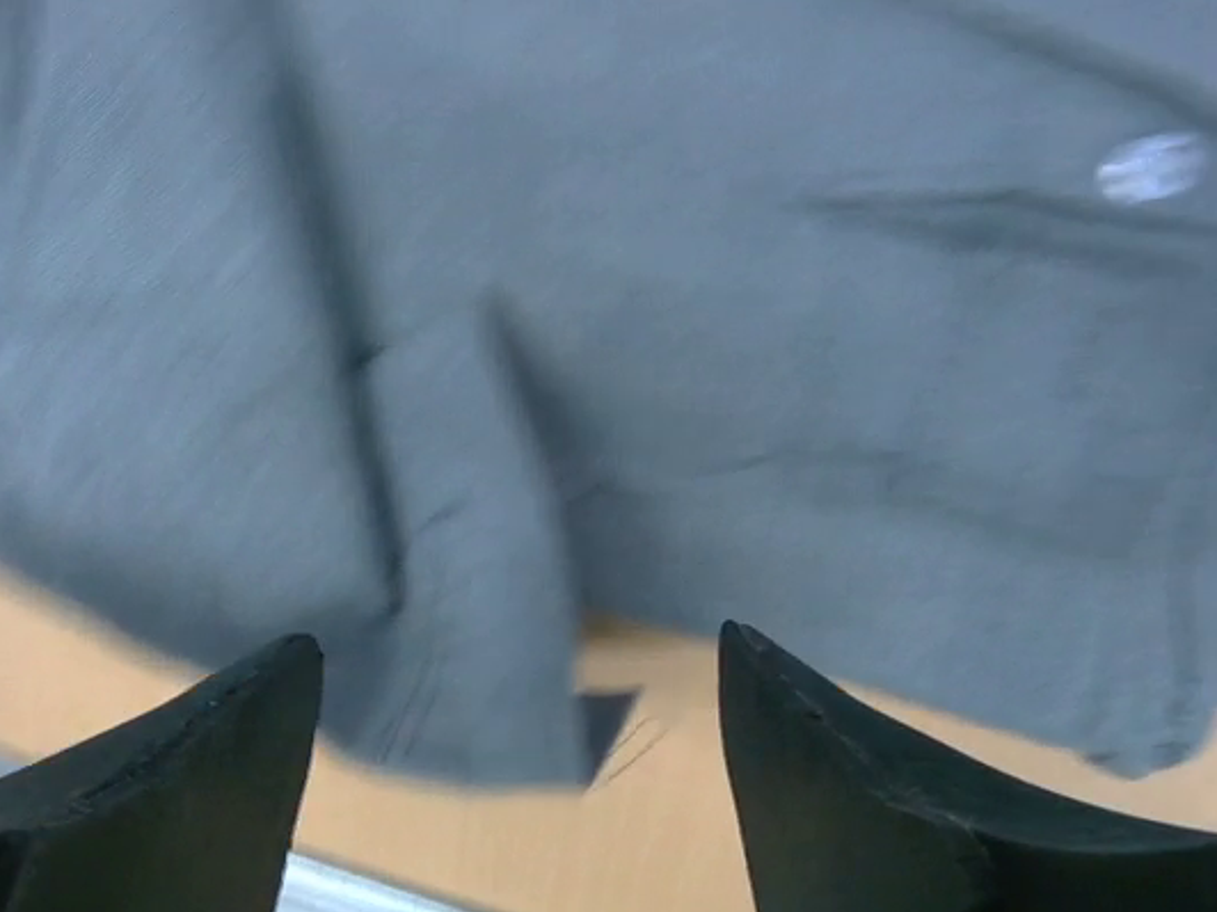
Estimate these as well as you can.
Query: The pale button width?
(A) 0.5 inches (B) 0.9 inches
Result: A
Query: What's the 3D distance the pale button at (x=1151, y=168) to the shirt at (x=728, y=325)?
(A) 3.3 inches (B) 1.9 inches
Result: A
